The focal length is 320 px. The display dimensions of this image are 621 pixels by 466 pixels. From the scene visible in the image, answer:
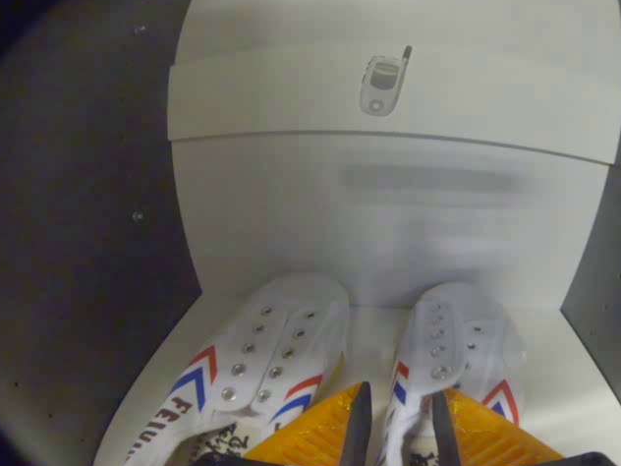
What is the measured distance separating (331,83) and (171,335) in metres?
0.245

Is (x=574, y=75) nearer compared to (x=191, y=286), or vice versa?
(x=574, y=75)

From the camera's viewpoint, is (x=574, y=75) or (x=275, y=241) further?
(x=275, y=241)

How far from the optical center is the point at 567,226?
0.181 m

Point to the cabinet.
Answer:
[75,190]

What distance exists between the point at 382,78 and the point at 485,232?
14.1 cm

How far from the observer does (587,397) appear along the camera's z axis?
11.9 cm

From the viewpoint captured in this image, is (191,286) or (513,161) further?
(191,286)

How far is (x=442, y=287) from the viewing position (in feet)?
0.689

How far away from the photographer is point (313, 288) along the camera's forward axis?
0.236 metres

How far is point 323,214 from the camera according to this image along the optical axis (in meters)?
0.229

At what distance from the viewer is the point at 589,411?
0.109 meters

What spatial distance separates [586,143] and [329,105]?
0.579ft

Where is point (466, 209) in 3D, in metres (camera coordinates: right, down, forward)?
(0.104, -0.020, 0.199)

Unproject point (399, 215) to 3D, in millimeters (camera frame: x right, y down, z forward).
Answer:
(60, -14, 214)

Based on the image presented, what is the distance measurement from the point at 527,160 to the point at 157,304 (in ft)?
0.974

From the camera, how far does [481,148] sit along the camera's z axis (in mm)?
179

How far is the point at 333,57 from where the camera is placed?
0.180m
